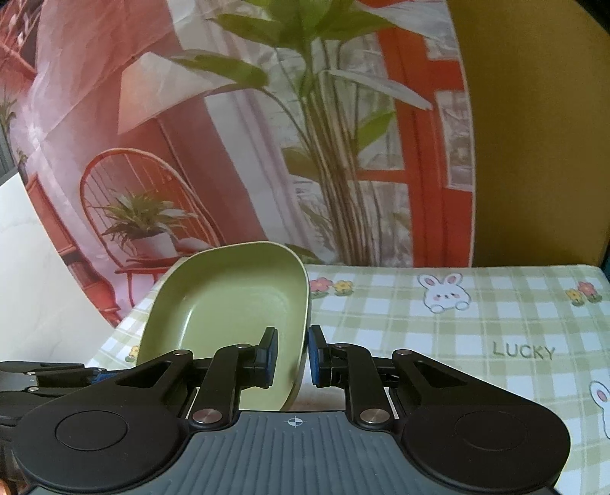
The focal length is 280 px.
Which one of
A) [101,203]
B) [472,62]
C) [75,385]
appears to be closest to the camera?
[75,385]

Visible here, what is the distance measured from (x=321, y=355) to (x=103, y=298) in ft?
3.528

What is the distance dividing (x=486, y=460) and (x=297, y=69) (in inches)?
17.06

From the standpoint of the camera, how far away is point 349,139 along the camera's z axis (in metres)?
0.385

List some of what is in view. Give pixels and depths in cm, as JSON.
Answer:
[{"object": "plate", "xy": [236, 301], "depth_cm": 19.7}, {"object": "tablecloth", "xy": [458, 328], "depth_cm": 31.8}]

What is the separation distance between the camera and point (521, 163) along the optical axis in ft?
1.014

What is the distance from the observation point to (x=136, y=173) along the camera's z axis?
531 mm

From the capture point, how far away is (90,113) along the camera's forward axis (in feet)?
1.438

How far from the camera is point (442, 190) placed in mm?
377

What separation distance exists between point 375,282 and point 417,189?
0.162 meters

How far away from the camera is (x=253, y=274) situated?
0.640ft

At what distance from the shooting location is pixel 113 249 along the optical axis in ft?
2.423

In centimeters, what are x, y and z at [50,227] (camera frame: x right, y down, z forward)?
(-83.4, -12.9, 71.9)

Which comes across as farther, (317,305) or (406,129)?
(317,305)

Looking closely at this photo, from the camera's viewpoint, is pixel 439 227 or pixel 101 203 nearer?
pixel 439 227

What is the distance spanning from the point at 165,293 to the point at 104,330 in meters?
1.230

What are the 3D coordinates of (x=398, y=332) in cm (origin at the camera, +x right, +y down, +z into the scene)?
(14.0, 8.8, 34.6)

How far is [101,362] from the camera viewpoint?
430mm
